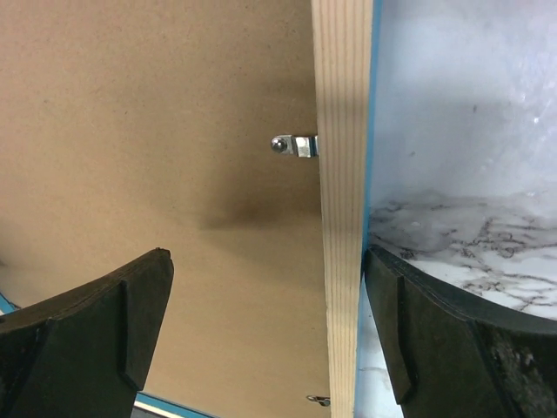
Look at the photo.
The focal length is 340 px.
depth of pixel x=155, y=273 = 12.7 cm
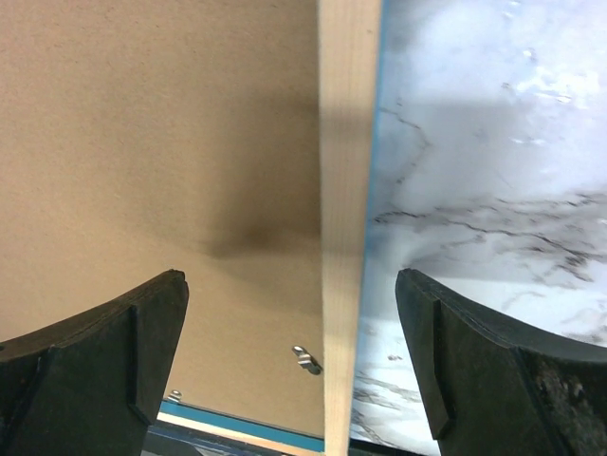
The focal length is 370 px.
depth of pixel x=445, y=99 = 11.0 cm
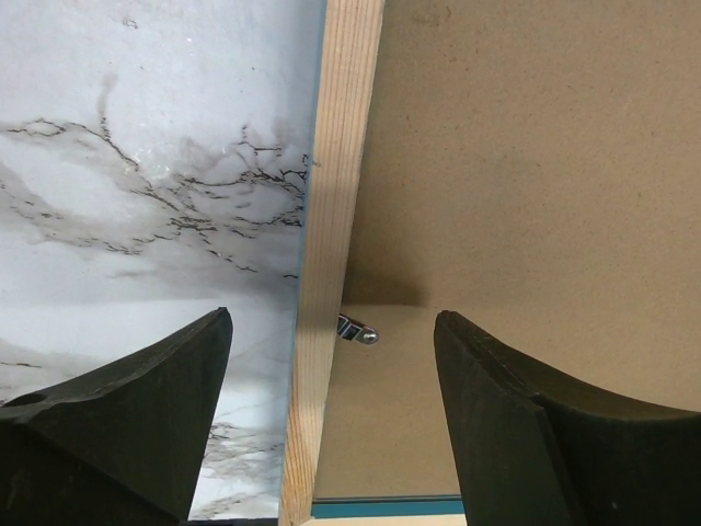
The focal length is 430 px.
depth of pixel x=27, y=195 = 13.6 cm
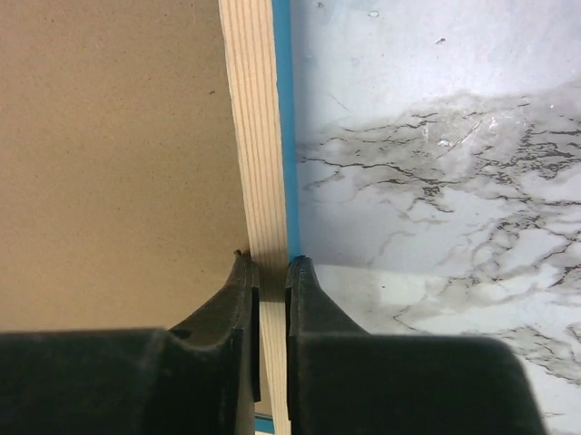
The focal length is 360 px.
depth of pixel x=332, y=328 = 7.6 cm
